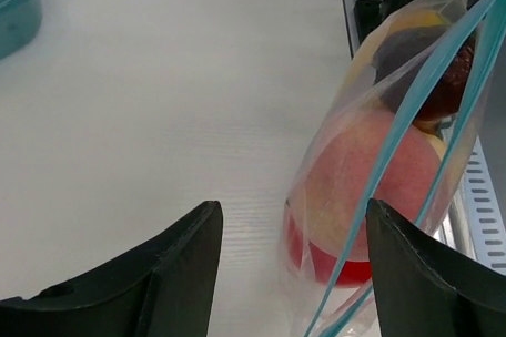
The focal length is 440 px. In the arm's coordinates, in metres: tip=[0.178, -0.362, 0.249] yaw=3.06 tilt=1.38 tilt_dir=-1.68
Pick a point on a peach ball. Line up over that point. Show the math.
Peach ball: pixel (364, 175)
Going straight down, the gripper lands at: (253, 316)
Offset right in the picture ≈ 0.036 m
Offset up in the picture ≈ 0.029 m
Picture right, in the arm's axes = (cos(yaw), sin(yaw)) = (cos(3.06), sin(3.06)) = (-0.997, 0.082)
Picture up, in the arm's axes = (-sin(yaw), cos(yaw)) = (-0.082, -0.997)
Move = offset right · picture right + offset up · picture up = 0.036 · (-0.997, 0.082) + 0.029 · (-0.082, -0.997) = (-0.038, -0.026) m
New position = tip + move = (0.178, -0.362) + (-0.038, -0.026) = (0.140, -0.388) m
Distance to move = √((-0.038)² + (-0.026)²) = 0.046 m
Lined up already (within 0.02 m)? 0.046 ≥ 0.02, so no
